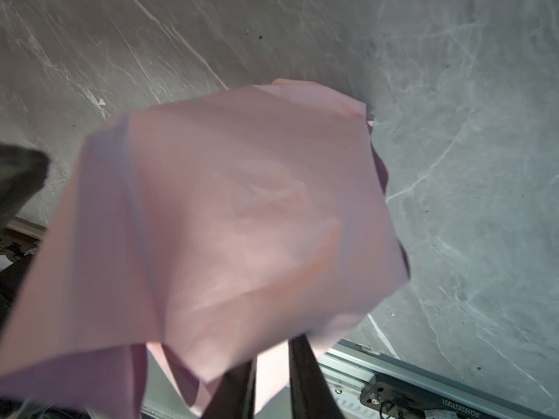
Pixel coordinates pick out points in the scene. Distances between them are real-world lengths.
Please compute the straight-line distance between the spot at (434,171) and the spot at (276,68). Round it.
Best guess: 14cm.

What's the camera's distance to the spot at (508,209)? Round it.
The camera is 18cm from the spot at (508,209).

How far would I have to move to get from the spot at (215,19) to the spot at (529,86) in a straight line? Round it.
20cm

